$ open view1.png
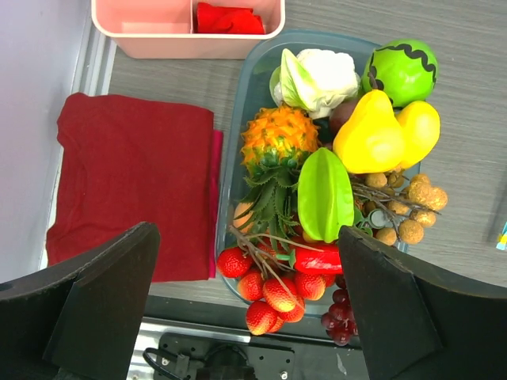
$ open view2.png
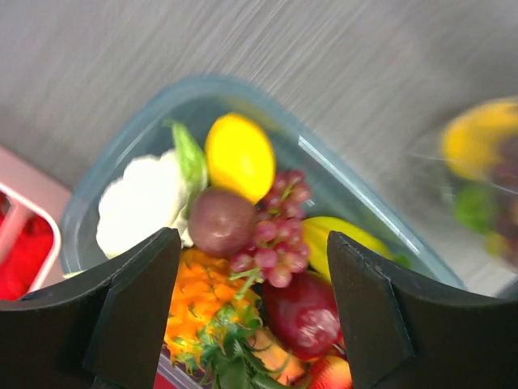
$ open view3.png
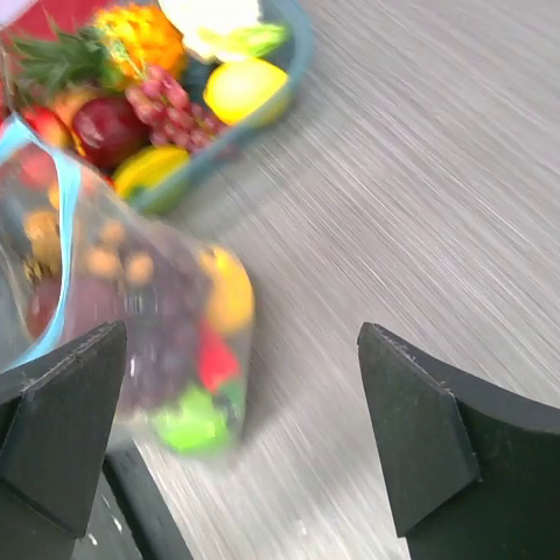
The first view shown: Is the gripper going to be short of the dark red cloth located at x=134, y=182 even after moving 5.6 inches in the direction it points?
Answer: yes
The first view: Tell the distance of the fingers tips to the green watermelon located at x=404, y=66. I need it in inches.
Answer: 12
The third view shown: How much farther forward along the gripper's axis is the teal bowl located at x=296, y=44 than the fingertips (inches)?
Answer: 15
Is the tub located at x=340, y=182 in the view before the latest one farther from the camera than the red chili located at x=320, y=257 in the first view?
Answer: no
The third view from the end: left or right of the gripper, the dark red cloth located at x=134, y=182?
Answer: left
